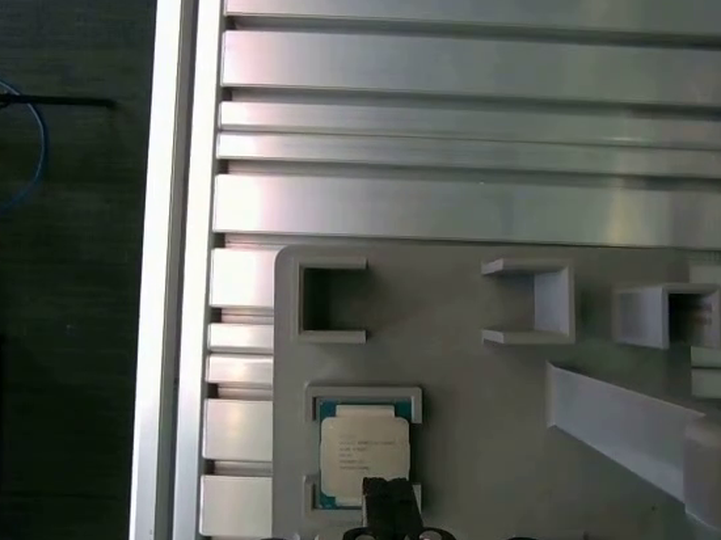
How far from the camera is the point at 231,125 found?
0.281 metres

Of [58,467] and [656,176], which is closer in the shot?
[656,176]

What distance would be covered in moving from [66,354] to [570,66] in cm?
116.8

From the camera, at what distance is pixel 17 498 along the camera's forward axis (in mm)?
1108

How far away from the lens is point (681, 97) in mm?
279

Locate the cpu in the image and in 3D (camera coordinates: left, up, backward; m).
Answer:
(365,447), at (-0.002, -0.085, -0.248)

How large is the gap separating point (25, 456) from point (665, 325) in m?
1.290

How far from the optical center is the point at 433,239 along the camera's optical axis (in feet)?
0.904

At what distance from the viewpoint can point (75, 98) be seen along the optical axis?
112.7 centimetres

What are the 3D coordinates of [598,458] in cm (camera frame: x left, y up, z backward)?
(-12.3, -9.7, -26.3)

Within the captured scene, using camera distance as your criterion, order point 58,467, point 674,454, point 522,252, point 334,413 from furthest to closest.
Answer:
point 58,467 → point 522,252 → point 334,413 → point 674,454

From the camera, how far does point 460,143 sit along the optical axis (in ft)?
0.916

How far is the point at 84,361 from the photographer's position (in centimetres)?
112.2

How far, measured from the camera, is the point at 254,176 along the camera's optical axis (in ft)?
0.916

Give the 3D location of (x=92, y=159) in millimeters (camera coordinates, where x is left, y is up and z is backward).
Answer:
(592, 245, -1151)

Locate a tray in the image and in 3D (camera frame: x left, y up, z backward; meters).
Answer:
[473, 391], at (-0.058, -0.062, -0.265)

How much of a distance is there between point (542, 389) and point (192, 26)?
0.893 feet

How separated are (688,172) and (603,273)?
0.246 feet

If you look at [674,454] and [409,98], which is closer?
[674,454]
